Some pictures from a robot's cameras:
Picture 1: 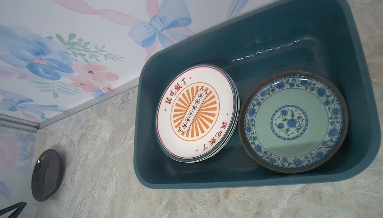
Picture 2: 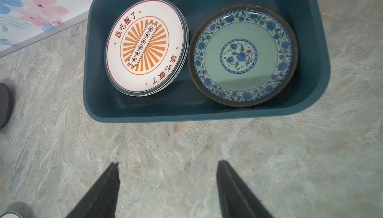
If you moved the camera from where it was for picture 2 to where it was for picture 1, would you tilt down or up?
Up.
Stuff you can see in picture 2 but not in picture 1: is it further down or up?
Down.
